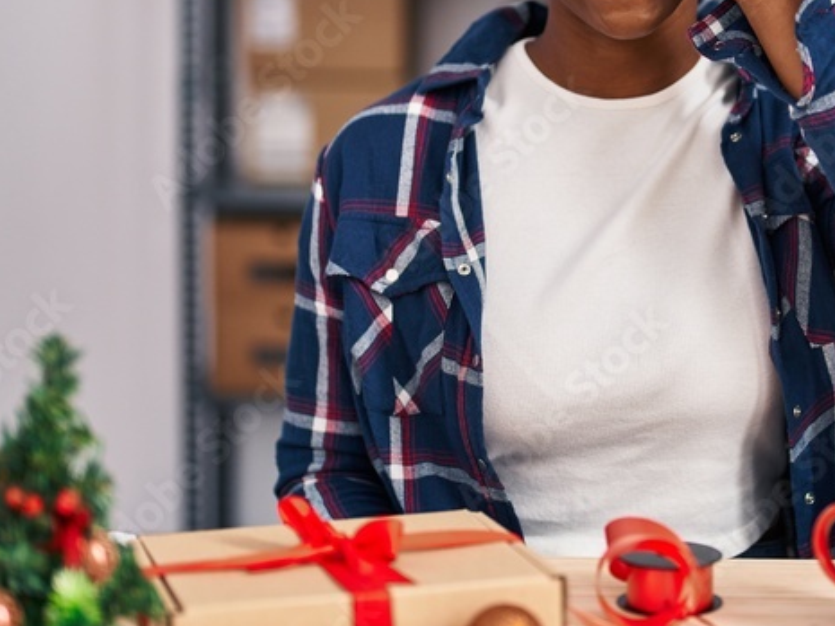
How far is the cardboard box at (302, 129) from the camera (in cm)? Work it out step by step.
Edge pixels: (237, 91), (400, 86)
Real size ~ 26.7 cm
Apparent size = sqrt((400 - 237)**2 + (91 - 86)**2) = 163 px
Focal length ~ 1610 px
Depth = focal length * real size / apparent size = 1610 * 26.7 / 163 = 263.7 cm
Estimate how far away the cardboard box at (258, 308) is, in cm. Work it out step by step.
Edge pixels: (253, 219), (252, 399)
Real size ~ 29.3 cm
Apparent size = sqrt((253 - 252)**2 + (399 - 219)**2) = 180 px
Depth = focal length * real size / apparent size = 1610 * 29.3 / 180 = 262.1 cm
